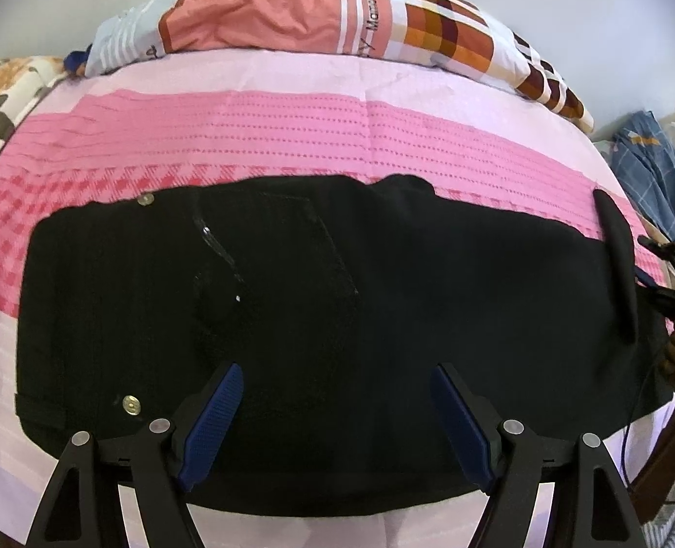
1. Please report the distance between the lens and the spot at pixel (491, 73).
40.7 cm
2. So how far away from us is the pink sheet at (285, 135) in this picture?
26.4 cm
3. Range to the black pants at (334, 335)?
16.3 cm
